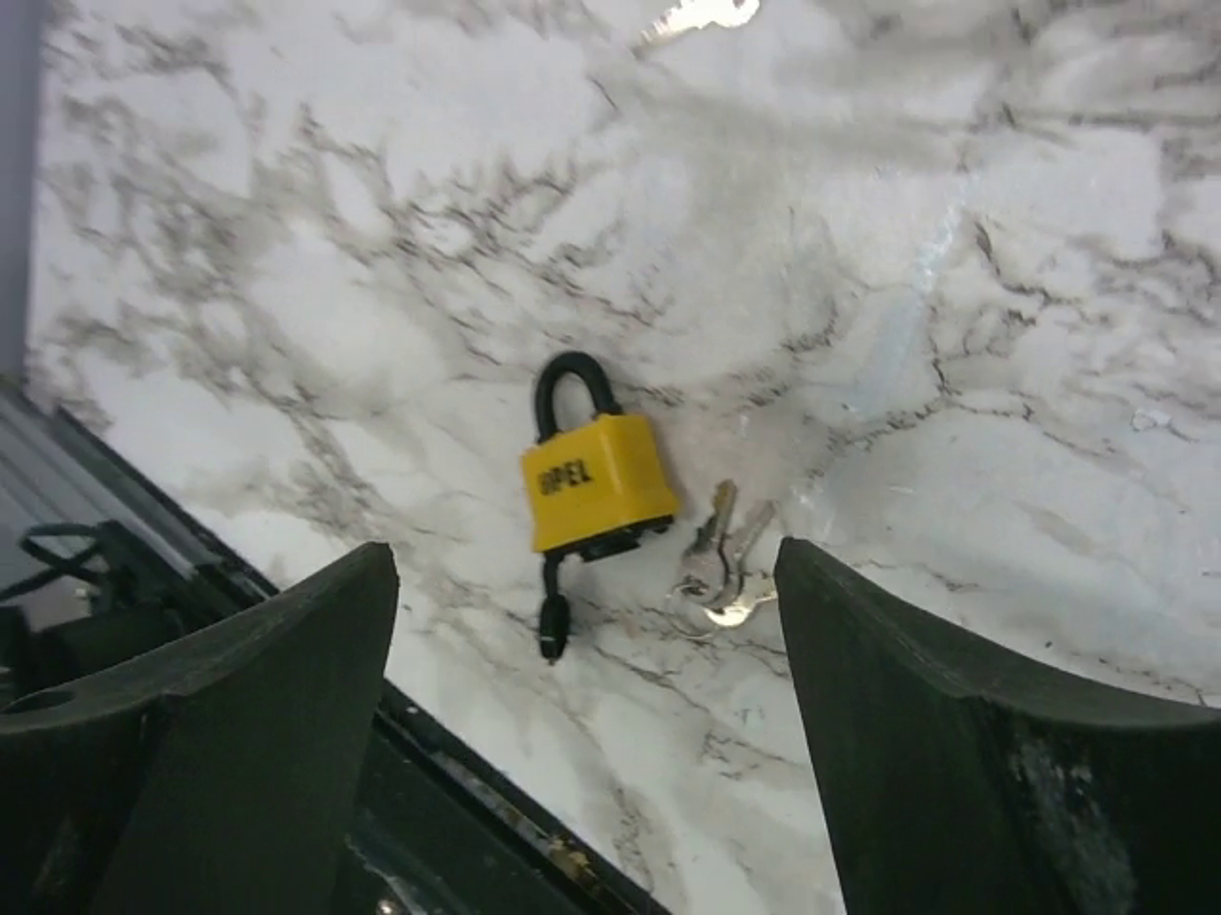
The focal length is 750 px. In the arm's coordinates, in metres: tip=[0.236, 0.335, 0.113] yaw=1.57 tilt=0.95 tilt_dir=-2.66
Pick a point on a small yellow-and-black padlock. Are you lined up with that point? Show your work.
Small yellow-and-black padlock: at (598, 481)
Going straight down, the gripper lands at: (764, 506)
Error right in the picture ≈ -0.041 m
Error up in the picture ≈ 0.009 m
Picture right, in the arm's axes = (cos(yaw), sin(yaw)) = (cos(1.57), sin(1.57)) = (0.001, 1.000)
Picture up, in the arm's axes = (-sin(yaw), cos(yaw)) = (-1.000, 0.001)
Move = error right × picture right + error up × picture up = -0.041 × (0.001, 1.000) + 0.009 × (-1.000, 0.001) = (-0.009, -0.041) m
Target = tip + move = (0.236, 0.335) + (-0.009, -0.041) = (0.227, 0.294) m
Distance to move = √((-0.009)² + (-0.041)²) = 0.042 m
Lined up (within 0.02 m)? 0.042 ≥ 0.02, so no
